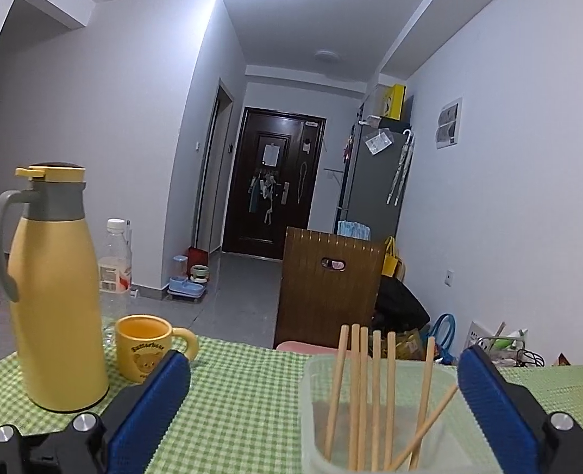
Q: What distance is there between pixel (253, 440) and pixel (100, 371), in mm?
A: Approximately 235mm
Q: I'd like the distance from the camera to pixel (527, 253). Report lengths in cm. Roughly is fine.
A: Approximately 114cm
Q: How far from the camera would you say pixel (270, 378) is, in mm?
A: Approximately 542mm
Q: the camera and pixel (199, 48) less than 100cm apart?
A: No
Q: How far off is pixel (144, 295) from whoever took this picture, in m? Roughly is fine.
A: Approximately 2.64m
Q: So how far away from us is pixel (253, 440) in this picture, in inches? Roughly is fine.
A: Approximately 15in
